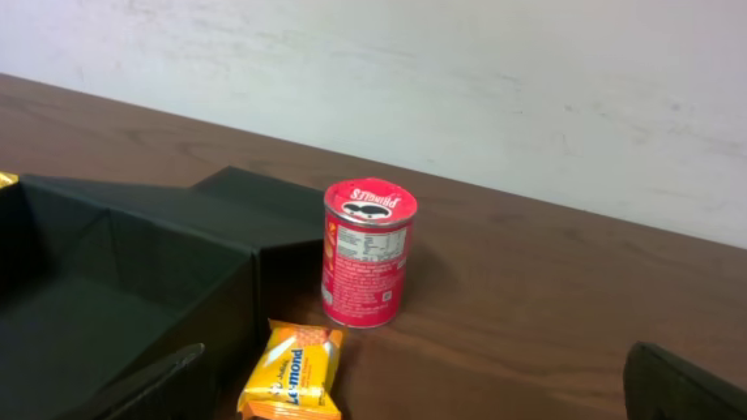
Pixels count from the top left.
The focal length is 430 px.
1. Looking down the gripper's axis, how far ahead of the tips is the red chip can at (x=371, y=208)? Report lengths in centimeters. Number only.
21.7
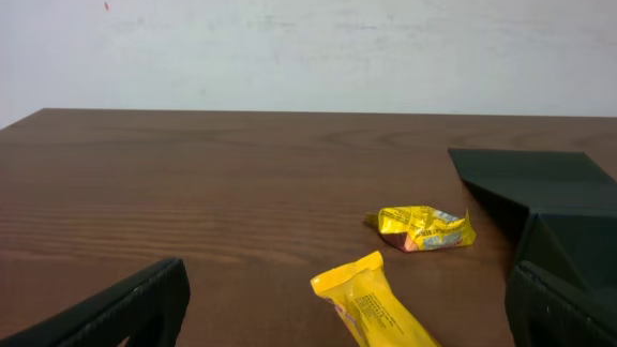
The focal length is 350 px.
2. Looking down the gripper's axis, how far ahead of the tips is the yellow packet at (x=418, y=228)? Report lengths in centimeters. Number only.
19.5
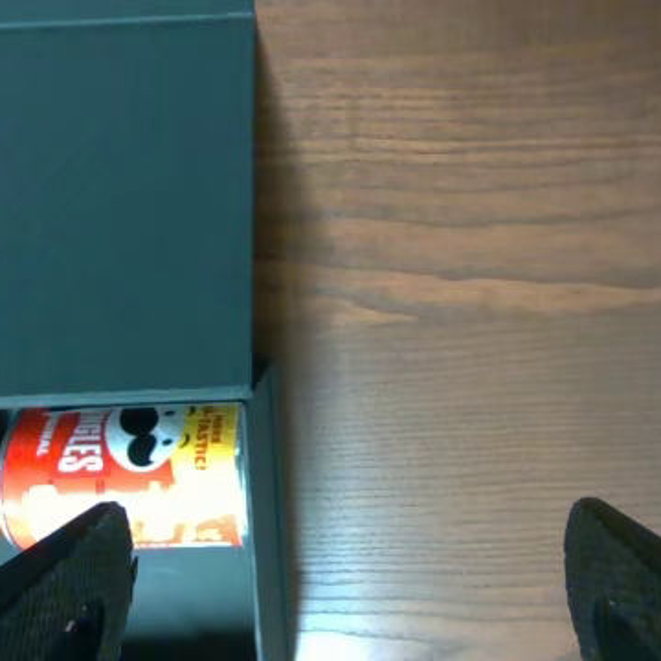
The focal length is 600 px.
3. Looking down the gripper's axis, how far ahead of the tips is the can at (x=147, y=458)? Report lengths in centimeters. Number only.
12.3
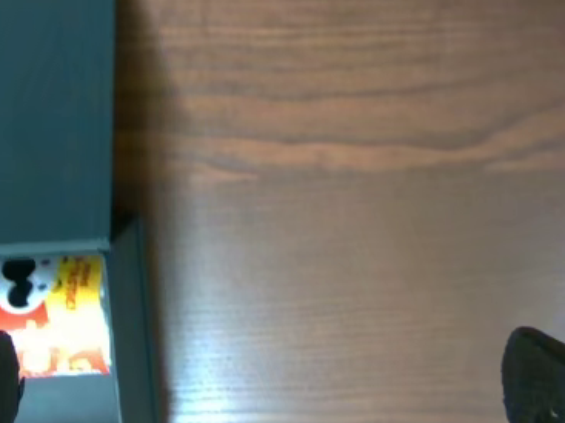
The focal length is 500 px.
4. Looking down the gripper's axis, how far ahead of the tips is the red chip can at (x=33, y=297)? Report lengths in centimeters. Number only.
11.8
